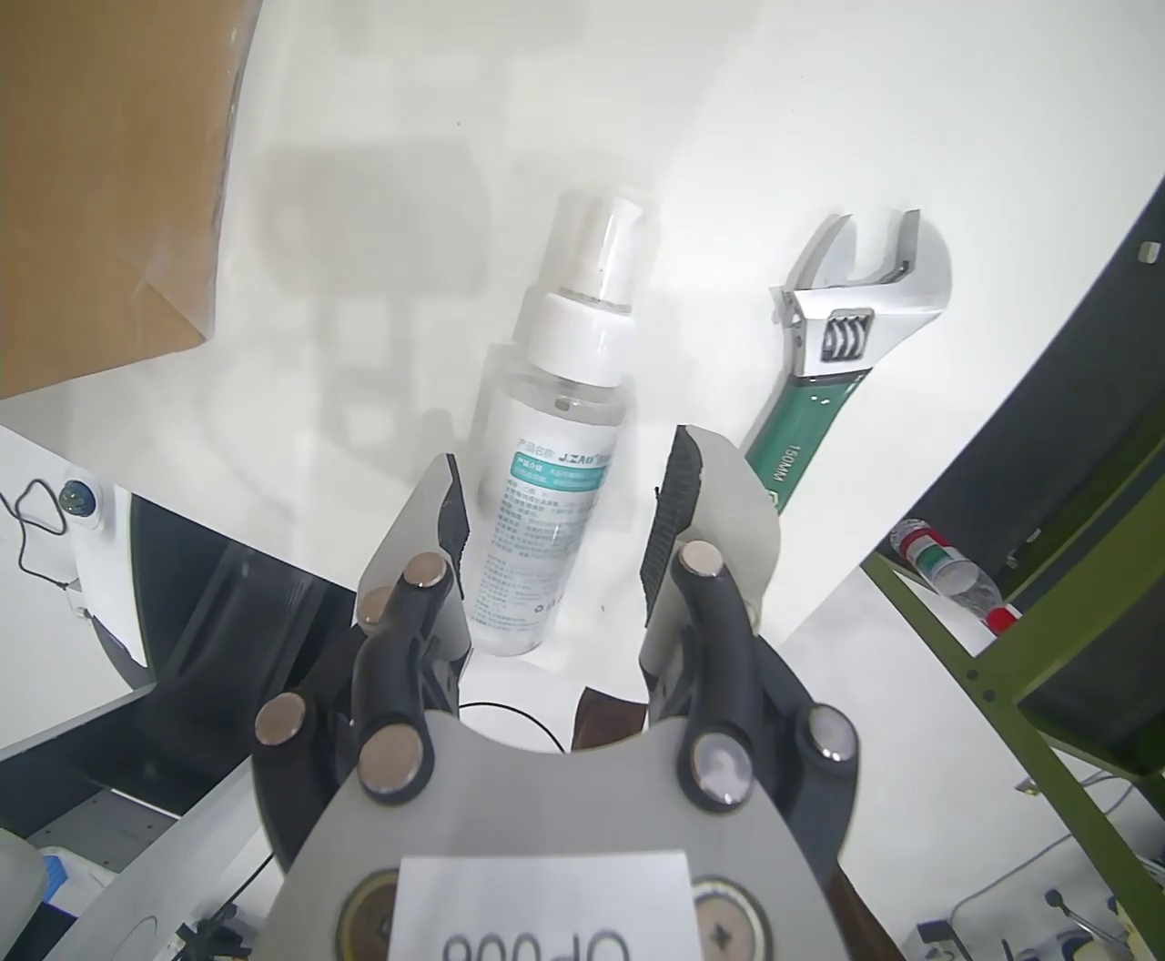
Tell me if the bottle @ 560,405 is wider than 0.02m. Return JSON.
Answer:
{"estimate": true}
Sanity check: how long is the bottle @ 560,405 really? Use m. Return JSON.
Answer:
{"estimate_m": 0.138}
